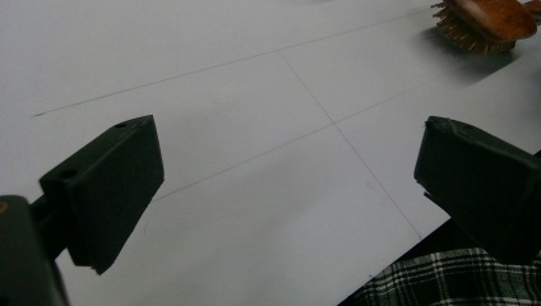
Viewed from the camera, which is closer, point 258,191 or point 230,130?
point 258,191

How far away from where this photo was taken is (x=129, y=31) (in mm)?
242

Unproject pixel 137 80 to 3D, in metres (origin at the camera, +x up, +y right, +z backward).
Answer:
(0.057, -0.105, -0.217)

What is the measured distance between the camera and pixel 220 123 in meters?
0.212

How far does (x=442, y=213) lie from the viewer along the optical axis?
0.207 meters

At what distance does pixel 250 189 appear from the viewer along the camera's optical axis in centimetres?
18.9

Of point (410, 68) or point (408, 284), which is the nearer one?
point (408, 284)

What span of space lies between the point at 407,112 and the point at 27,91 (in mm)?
304

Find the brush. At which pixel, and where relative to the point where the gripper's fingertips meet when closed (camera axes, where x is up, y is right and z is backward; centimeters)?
(490,19), offset (12.1, 20.2, -15.1)

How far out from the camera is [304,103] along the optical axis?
0.774 feet

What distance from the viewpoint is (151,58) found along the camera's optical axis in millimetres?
231

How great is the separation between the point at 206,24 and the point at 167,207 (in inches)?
7.13

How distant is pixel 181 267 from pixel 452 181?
0.465 feet

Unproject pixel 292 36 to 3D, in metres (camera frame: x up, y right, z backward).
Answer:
(0.118, 0.022, -0.278)

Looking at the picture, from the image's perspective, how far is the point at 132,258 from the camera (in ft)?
0.511

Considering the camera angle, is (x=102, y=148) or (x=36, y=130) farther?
(x=36, y=130)

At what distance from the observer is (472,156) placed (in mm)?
73

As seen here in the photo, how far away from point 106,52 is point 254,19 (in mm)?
141
